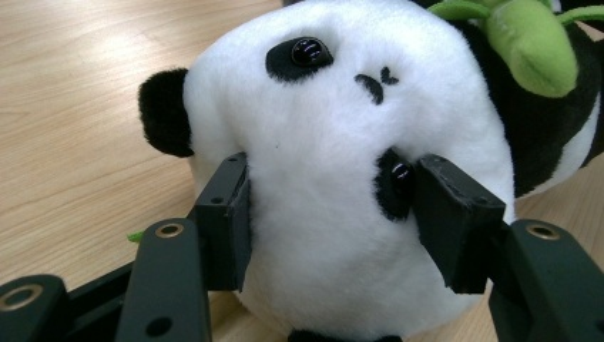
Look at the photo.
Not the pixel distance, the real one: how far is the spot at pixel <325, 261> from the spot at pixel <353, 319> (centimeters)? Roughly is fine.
Approx. 2 centimeters
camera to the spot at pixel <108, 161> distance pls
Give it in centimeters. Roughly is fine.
Approx. 17 centimeters
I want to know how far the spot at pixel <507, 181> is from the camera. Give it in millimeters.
Approx. 95 millimeters
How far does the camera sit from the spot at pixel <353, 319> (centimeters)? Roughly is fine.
Approx. 9 centimeters
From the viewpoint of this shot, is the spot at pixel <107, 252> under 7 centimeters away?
No
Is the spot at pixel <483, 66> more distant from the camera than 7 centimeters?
Yes
